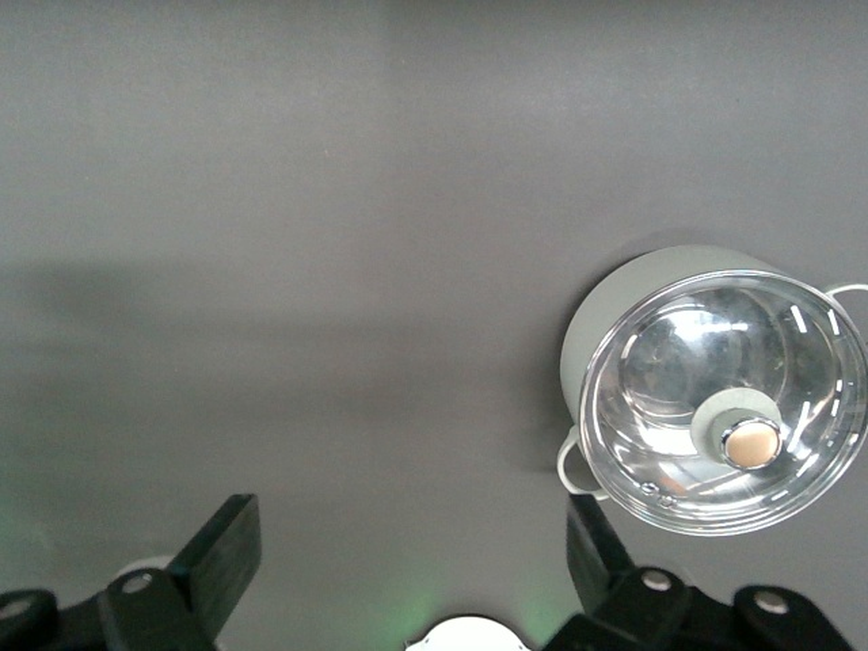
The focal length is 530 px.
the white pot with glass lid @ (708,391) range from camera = 53.4 cm
